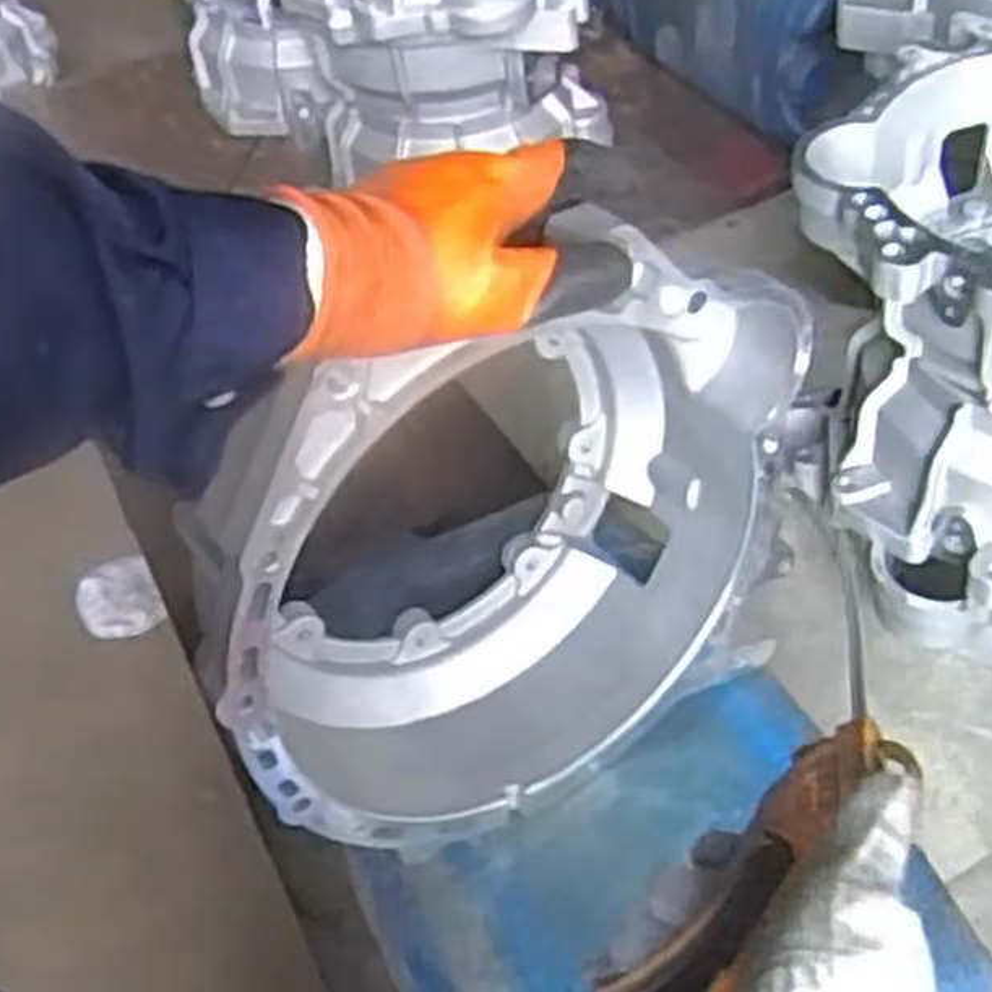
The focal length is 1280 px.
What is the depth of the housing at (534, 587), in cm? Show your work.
Edges: (194, 657), (809, 366)
Physical size ~ 35.1 cm
Apparent size = sqrt((809 - 194)**2 + (657 - 366)**2) = 680 px
Depth = focal length * physical size / apparent size = 1280 * 35.1 / 680 = 66.1 cm
